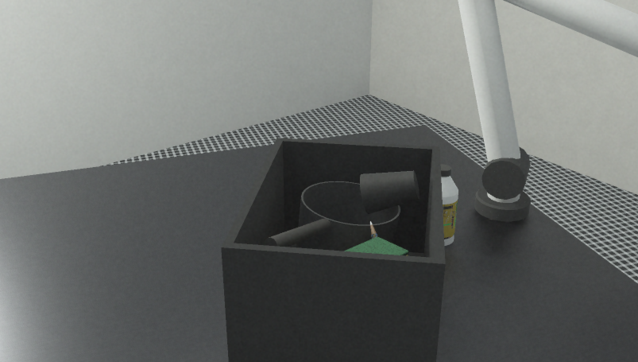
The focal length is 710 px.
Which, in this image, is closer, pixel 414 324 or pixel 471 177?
pixel 414 324

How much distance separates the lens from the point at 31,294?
1237mm

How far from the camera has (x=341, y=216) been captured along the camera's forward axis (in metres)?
1.300

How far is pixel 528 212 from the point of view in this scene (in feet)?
4.921

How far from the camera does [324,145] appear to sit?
1.293m

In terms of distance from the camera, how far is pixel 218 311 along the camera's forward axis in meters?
1.194

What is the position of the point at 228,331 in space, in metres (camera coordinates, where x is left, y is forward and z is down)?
(0.130, 1.017, 0.216)

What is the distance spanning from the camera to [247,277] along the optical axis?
97.2 cm

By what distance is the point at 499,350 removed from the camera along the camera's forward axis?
1.105m

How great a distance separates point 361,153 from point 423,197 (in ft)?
0.472

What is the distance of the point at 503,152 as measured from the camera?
1441mm

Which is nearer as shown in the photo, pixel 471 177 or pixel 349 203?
pixel 349 203

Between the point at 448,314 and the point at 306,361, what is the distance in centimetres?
29.2

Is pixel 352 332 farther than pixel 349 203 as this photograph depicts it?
No

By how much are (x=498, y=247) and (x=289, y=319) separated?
56.0 cm

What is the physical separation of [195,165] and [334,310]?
0.852 m

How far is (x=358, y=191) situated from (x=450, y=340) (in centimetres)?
31.3

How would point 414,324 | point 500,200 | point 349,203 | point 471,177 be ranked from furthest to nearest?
point 471,177, point 500,200, point 349,203, point 414,324

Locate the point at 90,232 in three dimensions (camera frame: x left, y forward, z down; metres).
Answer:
(0.463, 1.435, 0.105)

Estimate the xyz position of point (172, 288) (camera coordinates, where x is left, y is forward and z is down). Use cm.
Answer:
(26.1, 125.6, 19.1)

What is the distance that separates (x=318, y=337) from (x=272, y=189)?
31.7 cm

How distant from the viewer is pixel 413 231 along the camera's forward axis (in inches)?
52.91

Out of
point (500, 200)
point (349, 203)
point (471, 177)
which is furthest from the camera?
point (471, 177)
